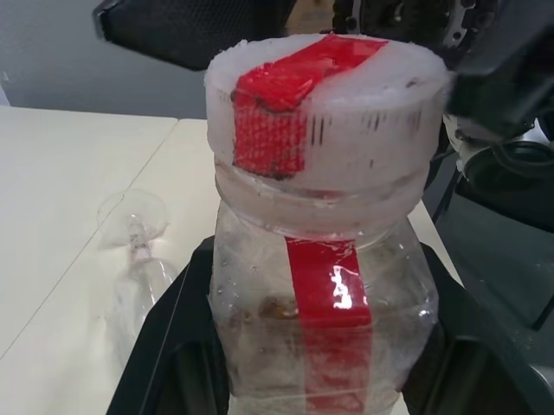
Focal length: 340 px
Given the spot at pixel [390, 362] and the spot at pixel [93, 369], return the one closer to the camera. spot at pixel [390, 362]
Checking: how far is the spot at pixel [476, 153] from my camera right now? (in m) Round it. Leave out the unit. 0.27
what is the distance from camera to the spot at pixel [278, 20] minus the distance to the spot at pixel [429, 360]
(in m) Round it. Leave out the unit. 0.04
The spot at pixel [131, 196] to the spot at pixel [476, 153], how far? (in m) Round it. Leave out the unit. 0.37
